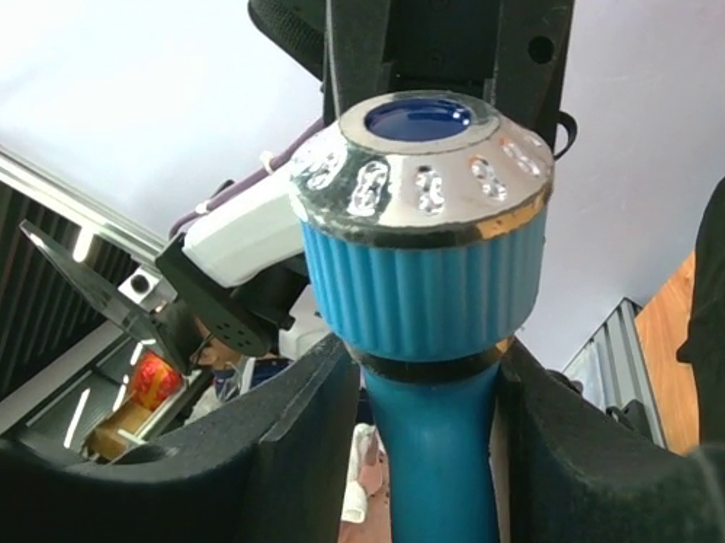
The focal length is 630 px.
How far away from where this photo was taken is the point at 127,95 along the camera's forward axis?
33.24 inches

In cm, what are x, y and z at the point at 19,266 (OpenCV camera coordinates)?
(-184.8, -3.2, 366.7)

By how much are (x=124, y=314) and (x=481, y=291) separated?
0.85 metres

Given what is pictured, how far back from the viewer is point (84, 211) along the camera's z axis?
0.92 metres

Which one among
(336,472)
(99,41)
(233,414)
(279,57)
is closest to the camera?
(233,414)

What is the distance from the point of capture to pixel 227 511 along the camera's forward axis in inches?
2.54

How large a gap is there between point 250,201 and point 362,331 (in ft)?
1.15

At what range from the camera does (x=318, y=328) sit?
0.52 metres

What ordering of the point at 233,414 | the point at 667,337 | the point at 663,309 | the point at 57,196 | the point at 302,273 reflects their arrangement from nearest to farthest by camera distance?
the point at 233,414, the point at 302,273, the point at 667,337, the point at 663,309, the point at 57,196

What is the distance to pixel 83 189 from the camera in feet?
3.03

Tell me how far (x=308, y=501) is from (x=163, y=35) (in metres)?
0.81

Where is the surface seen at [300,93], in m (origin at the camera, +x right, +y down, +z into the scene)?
(-0.074, -0.218, 0.776)

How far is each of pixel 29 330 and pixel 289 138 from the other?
379.9 cm

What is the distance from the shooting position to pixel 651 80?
0.66 metres

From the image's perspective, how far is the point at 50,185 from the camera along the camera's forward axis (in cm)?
92.1

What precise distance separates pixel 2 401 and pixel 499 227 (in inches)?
185.38

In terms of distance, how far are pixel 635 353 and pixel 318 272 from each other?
663 millimetres

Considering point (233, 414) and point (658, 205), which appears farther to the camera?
point (658, 205)

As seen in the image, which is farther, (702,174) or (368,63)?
(702,174)

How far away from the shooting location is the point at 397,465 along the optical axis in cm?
10.4

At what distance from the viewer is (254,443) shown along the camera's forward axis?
8.1cm

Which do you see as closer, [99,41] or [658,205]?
[658,205]

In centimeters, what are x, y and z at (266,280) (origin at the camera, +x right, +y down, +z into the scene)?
(-7.7, 0.7, 53.1)
